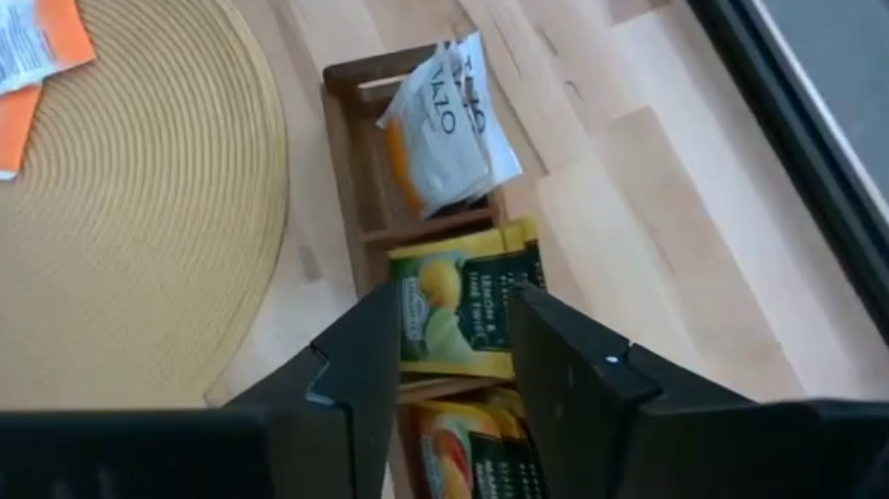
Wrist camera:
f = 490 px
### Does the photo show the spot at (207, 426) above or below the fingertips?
below

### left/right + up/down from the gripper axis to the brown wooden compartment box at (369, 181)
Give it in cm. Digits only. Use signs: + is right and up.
-3.7, -2.1

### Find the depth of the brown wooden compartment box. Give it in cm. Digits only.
28.4

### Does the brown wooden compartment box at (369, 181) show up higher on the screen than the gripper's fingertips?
yes

